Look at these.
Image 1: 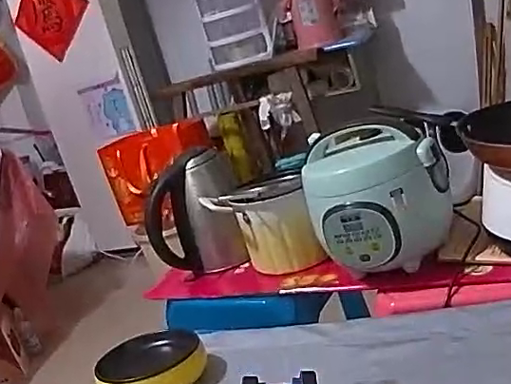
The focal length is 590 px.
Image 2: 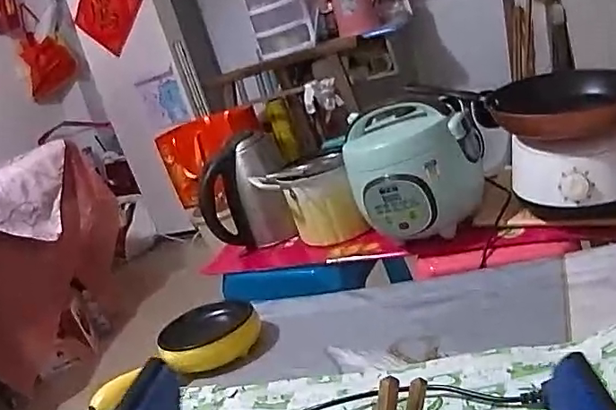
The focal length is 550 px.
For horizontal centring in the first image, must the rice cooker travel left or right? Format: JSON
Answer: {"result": "left"}
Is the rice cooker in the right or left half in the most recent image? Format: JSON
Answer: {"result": "right"}
